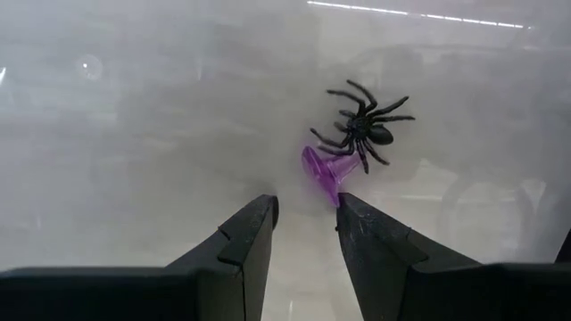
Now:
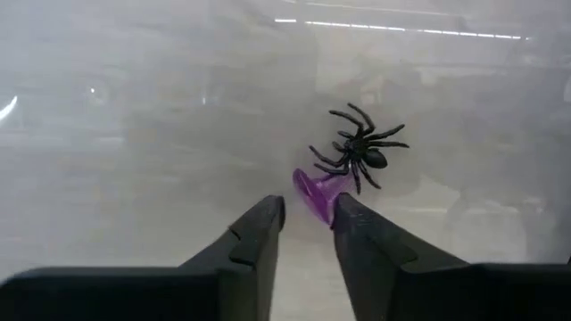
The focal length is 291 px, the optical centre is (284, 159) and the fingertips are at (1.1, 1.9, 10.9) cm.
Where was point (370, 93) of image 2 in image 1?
[371, 73]
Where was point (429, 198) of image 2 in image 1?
[429, 179]
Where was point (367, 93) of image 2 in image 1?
[367, 73]
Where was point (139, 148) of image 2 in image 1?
[133, 127]
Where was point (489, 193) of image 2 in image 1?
[489, 175]
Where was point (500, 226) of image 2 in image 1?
[498, 209]
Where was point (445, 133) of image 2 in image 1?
[448, 112]
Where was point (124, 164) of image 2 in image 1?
[118, 143]
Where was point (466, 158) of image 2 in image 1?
[467, 139]
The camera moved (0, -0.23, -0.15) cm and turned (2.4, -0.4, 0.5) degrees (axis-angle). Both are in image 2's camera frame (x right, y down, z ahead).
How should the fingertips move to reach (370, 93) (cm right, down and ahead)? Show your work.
Match in image 1: (371, 73)
Lens distortion: small
With the camera's turn undone = (371, 73) rotated by (-2.4, 0.4, -0.5) degrees = (372, 85)
Parallax in y = 85 - 93 = -8 px, too small to triangulate
Estimated depth: about 9.2 cm
Right of the camera = (x - centre x) * depth / focal length = (370 - 284) * 9.2 / 291 = 2.7 cm
Down from the camera = (y - centre y) * depth / focal length = (93 - 159) * 9.2 / 291 = -2.1 cm
Offset = (right, down, depth) - fingertips = (2.7, -2.1, 9.2) - (1.1, 1.9, 10.9) = (1.6, -4.0, -1.7) cm
Would the fingertips close on that exact spot? no
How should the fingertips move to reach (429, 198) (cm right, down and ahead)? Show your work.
Match in image 1: (429, 179)
Lens distortion: small
With the camera's turn undone = (429, 179) rotated by (-2.4, 0.4, -0.5) degrees = (432, 190)
Parallax in y = 190 - 198 = -8 px, too small to triangulate
Estimated depth: about 10.4 cm
Right of the camera = (x - centre x) * depth / focal length = (429 - 284) * 10.4 / 291 = 5.2 cm
Down from the camera = (y - centre y) * depth / focal length = (198 - 159) * 10.4 / 291 = 1.4 cm
Offset = (right, down, depth) - fingertips = (5.2, 1.4, 10.4) - (1.1, 1.9, 10.9) = (4.1, -0.5, -0.5) cm
Would the fingertips close on that exact spot? maybe
